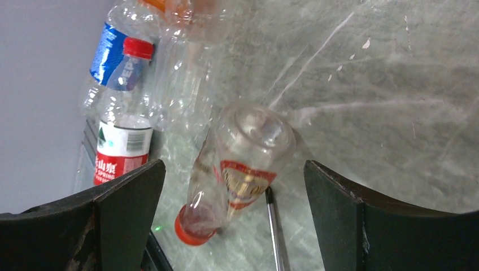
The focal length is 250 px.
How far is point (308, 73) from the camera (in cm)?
18.3
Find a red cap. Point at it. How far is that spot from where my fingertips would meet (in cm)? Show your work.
Where the fingertips would meet: at (234, 165), depth ≈ 14.9 cm
Red cap: at (136, 47), depth ≈ 28.3 cm
Forward = object depth - fingertip depth = 28.3 - 14.9 = 13.4 cm
Right of the fingertips ≈ -11.9 cm
Down from the fingertips ≈ -12.0 cm
Straight-line distance = √(forward² + right² + down²) = √(13.4² + (-11.9)² + (-12.0)²) = 21.6 cm
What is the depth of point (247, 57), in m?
0.222
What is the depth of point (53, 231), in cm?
6.4
